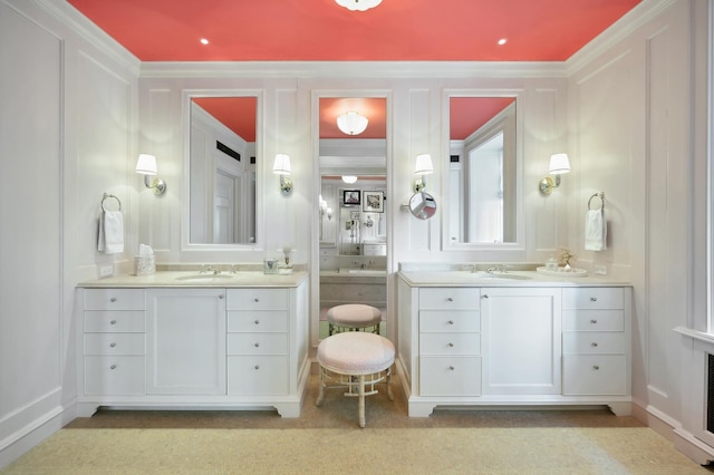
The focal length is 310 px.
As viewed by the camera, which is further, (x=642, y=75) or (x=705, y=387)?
(x=642, y=75)

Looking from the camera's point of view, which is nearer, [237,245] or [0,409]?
[0,409]

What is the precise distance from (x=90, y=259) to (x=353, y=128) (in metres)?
2.23

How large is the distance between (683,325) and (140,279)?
11.2 ft

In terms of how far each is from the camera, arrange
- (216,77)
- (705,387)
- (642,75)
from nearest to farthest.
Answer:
(705,387)
(642,75)
(216,77)

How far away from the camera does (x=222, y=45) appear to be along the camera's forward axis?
7.82 ft

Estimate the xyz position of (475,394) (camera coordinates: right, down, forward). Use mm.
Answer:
(778, 1026, 2053)

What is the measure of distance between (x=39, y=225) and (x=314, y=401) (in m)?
2.04

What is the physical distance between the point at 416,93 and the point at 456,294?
5.66 ft

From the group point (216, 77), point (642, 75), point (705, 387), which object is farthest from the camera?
point (216, 77)

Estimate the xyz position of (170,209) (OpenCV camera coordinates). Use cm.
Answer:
(-158, -24, 266)

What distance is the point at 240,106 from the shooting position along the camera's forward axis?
2684 mm

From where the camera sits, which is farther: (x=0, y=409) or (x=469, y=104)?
(x=469, y=104)

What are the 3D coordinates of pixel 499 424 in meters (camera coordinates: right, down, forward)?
(0.91, 1.19, 2.00)

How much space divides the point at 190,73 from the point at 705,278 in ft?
12.4

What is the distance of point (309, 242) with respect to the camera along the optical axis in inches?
106

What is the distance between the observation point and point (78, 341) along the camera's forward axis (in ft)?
6.72

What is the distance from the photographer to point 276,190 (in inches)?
105

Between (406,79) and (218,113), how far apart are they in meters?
1.64

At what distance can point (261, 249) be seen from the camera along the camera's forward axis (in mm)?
2670

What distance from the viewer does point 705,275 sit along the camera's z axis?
5.53 feet

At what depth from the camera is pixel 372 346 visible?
2.08m

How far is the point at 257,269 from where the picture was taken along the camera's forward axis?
2.66 meters
